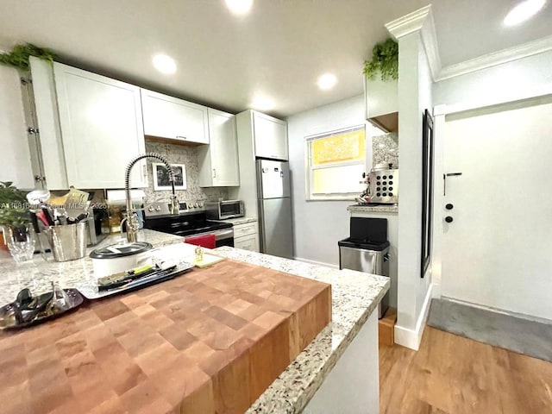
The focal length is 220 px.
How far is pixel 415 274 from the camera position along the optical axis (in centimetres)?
165

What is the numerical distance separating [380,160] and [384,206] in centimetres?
94

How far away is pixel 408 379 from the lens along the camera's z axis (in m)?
1.49

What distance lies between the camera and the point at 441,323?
2.02m

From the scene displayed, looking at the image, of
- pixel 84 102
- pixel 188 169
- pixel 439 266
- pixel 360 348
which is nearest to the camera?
pixel 360 348

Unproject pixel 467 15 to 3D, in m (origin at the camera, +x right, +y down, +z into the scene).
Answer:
(1.29, -1.29, 1.51)

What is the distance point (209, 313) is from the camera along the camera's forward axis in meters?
0.50

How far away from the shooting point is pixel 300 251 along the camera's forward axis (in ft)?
12.0

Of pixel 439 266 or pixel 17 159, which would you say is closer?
pixel 17 159

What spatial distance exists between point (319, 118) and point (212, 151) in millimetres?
1599

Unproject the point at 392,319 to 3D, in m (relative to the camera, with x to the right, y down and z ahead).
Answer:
(0.96, 0.92, 1.84)

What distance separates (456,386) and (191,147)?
3463 millimetres

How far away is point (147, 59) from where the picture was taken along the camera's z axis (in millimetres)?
1950

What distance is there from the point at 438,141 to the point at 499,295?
1585 millimetres

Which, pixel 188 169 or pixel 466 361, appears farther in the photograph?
pixel 188 169

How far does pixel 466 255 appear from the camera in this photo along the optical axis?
7.48 feet

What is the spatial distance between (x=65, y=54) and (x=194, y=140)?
123 cm

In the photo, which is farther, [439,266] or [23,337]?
[439,266]

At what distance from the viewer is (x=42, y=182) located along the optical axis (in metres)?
1.83

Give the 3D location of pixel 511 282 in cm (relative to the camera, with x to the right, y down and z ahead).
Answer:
(218, 70, 208)

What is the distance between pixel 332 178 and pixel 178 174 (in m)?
2.16

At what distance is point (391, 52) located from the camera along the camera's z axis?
179 cm

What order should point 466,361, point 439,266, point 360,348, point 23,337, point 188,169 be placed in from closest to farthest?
point 23,337, point 360,348, point 466,361, point 439,266, point 188,169
